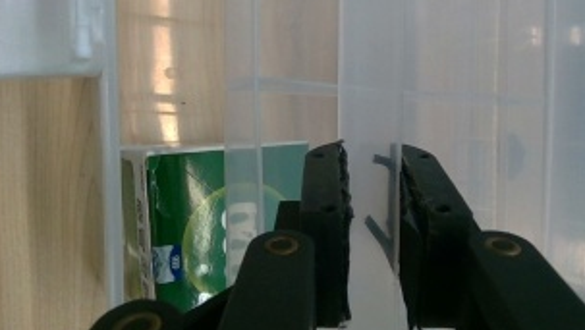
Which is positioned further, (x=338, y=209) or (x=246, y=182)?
(x=246, y=182)

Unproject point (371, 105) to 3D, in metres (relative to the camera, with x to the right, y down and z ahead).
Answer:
(0.019, -0.014, 0.096)

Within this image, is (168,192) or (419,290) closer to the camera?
(419,290)

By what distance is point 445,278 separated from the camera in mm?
75

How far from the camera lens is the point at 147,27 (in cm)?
23.8

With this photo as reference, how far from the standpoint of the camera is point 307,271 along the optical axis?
66mm

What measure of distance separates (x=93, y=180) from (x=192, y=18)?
107 millimetres

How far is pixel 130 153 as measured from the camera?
6.84 inches

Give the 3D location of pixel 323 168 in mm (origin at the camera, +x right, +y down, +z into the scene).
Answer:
(7, 1, 90)

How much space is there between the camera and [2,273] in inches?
8.40

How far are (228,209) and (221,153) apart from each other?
0.079ft

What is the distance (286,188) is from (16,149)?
13.5cm

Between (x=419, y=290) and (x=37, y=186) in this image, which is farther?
(x=37, y=186)

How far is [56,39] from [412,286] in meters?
0.142

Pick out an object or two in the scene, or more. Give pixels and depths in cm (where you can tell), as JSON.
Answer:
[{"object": "clear tray wall", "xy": [375, 66]}, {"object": "green packet", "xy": [201, 211], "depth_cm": 17.8}]

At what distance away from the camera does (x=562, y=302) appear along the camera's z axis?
0.056m

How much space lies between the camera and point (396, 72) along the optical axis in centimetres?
9.4

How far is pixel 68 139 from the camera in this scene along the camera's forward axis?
0.733 feet
